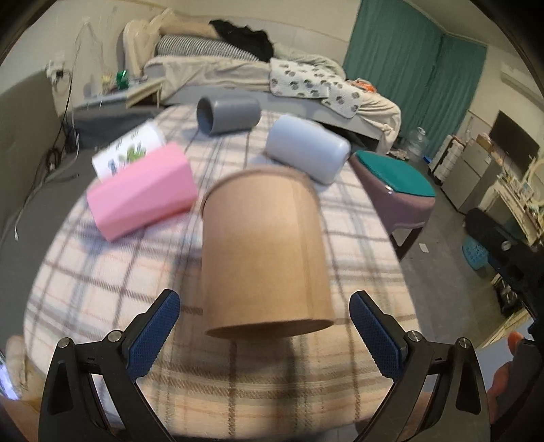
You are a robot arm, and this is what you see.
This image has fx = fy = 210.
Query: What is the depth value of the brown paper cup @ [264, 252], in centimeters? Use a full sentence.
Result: The distance between the lens and the brown paper cup @ [264, 252] is 9.7 cm.
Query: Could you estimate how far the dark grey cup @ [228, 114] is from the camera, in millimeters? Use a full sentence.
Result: The distance from the camera to the dark grey cup @ [228, 114] is 299 mm.
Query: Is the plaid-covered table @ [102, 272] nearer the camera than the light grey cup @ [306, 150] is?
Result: Yes
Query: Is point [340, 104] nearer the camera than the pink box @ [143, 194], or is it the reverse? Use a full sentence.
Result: Between point [340, 104] and the pink box @ [143, 194], the one closer to the camera is the pink box @ [143, 194].
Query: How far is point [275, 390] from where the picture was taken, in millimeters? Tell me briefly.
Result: The distance between the lens and point [275, 390] is 112 mm.
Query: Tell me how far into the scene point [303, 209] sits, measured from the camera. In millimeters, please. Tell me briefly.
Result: From the lens, point [303, 209] is about 116 mm away.
